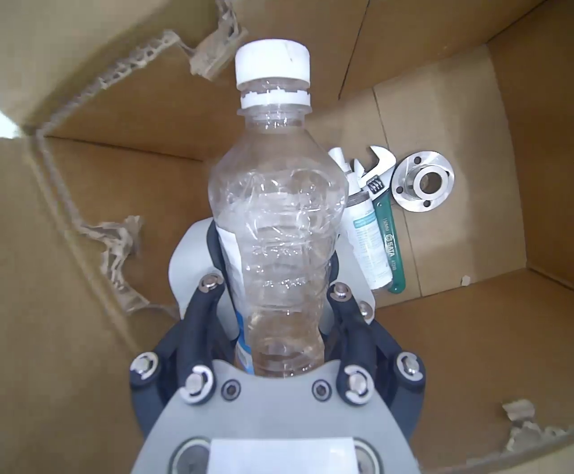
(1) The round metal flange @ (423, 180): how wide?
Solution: 6.0cm
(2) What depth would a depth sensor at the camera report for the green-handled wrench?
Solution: 20.8cm
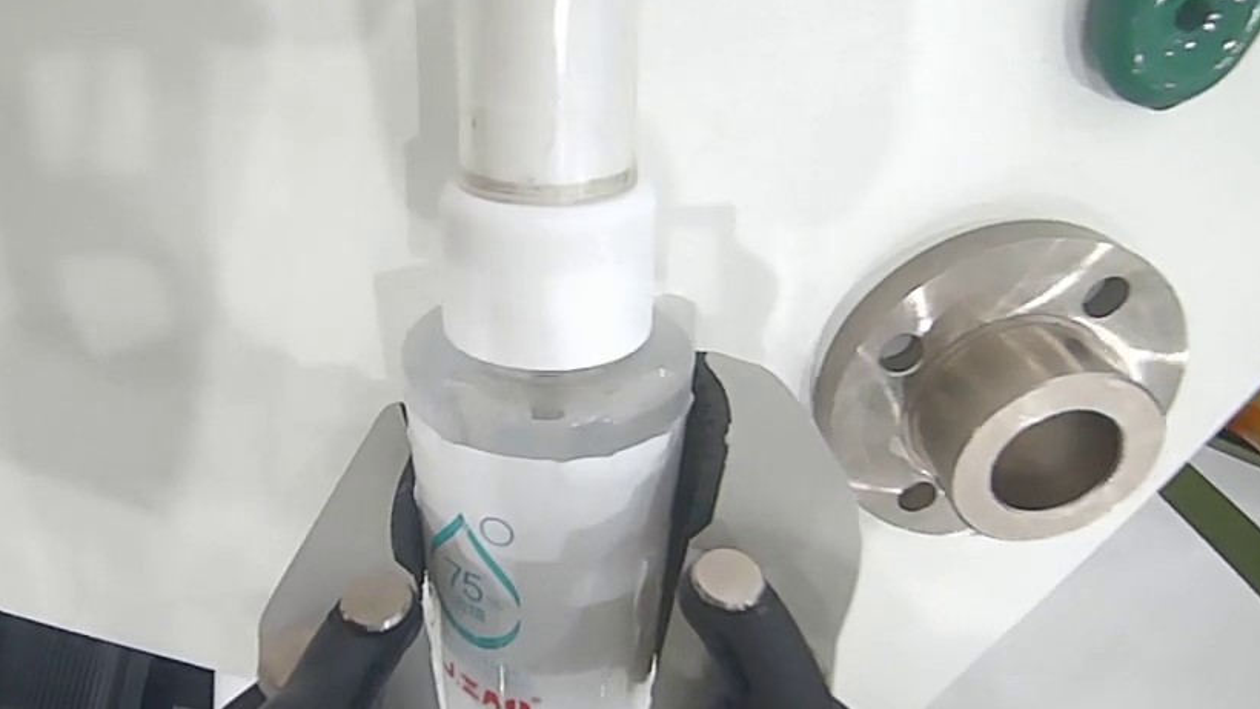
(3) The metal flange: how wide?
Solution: 5.7cm
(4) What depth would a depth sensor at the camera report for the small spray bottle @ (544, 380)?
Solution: 9.1cm
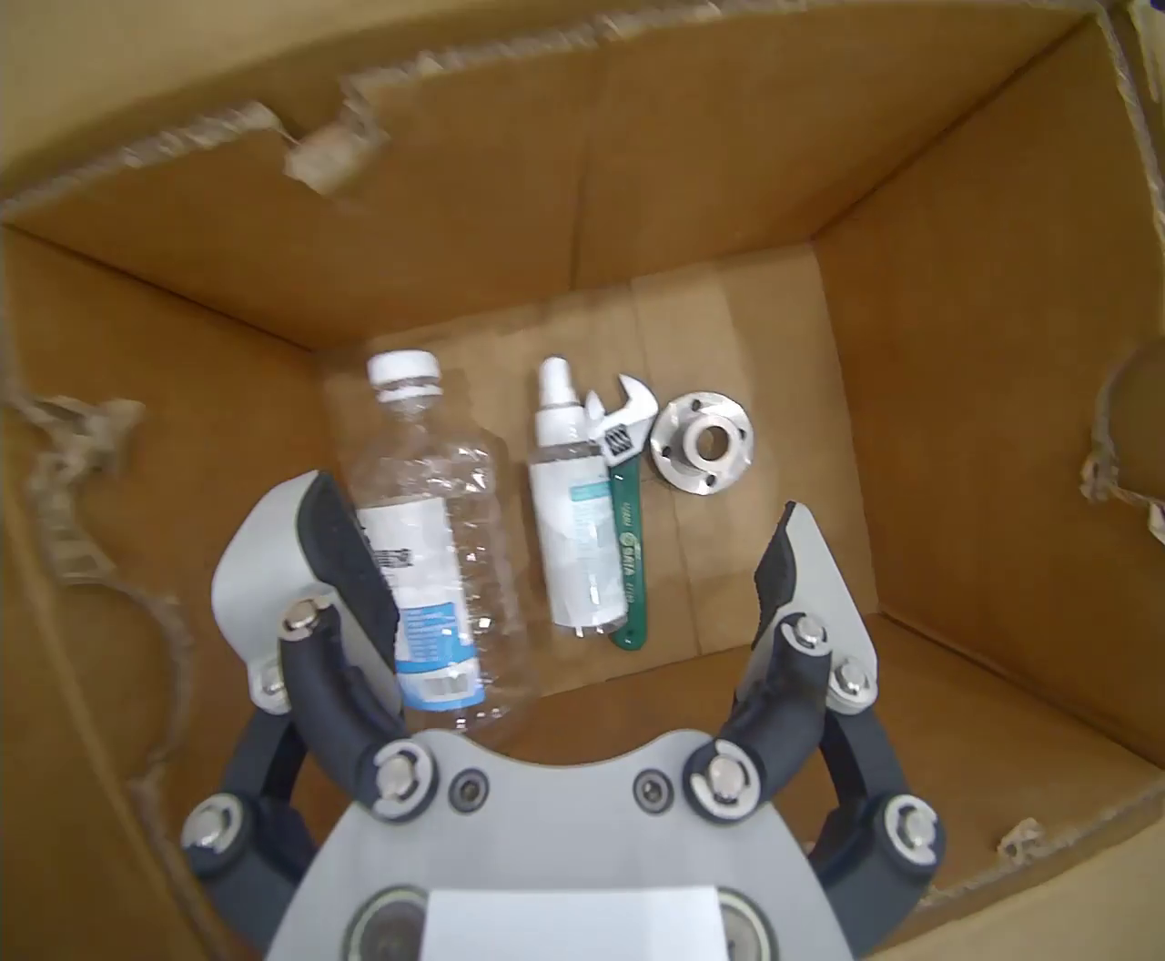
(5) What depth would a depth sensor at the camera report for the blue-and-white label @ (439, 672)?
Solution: 18.8cm
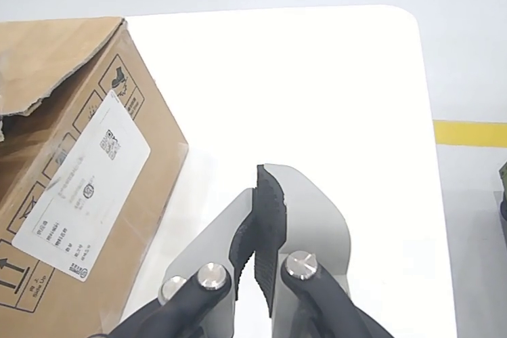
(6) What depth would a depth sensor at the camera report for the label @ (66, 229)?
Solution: 22.3cm
